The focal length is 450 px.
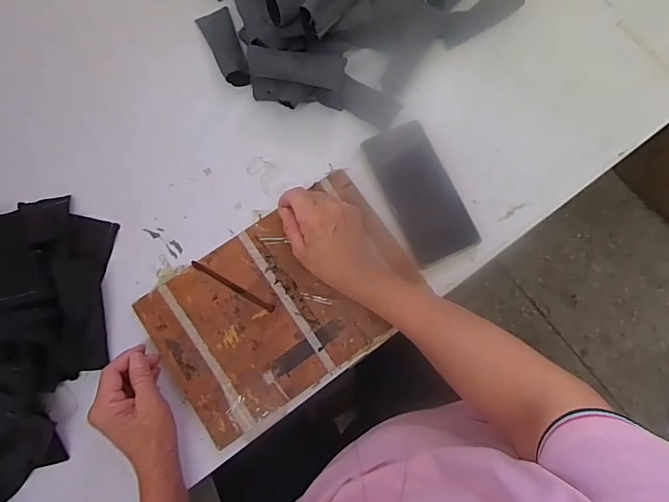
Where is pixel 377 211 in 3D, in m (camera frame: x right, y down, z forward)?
(0.049, -0.044, 0.514)

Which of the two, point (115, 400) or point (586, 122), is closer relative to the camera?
point (115, 400)

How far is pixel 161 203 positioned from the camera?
1.754 feet

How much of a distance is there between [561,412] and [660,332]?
121.8 centimetres

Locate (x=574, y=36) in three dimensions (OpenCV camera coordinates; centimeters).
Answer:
(30.0, -26.9, 56.5)

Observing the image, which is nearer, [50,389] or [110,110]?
[50,389]

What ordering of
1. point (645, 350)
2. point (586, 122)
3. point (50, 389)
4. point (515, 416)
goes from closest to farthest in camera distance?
point (515, 416) < point (50, 389) < point (586, 122) < point (645, 350)

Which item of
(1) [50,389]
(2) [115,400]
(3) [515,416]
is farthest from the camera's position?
(1) [50,389]

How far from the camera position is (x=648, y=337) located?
1273 mm

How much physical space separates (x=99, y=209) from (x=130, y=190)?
0.041 m

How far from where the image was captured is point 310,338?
18.80 inches

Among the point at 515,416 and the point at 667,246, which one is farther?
the point at 667,246

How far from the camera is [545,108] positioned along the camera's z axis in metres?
0.549

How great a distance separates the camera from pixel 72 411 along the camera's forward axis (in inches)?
19.05

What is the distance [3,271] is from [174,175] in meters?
0.202

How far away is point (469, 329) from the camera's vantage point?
1.320 ft

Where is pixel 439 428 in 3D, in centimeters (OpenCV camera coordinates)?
(9.9, 16.8, 42.8)

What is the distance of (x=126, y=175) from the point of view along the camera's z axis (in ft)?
1.801

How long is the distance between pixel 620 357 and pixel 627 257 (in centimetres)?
29.2

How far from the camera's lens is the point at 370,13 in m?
0.527

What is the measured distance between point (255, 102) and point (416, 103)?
0.643 feet

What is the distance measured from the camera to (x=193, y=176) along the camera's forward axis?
0.543 meters

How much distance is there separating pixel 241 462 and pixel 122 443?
0.851ft
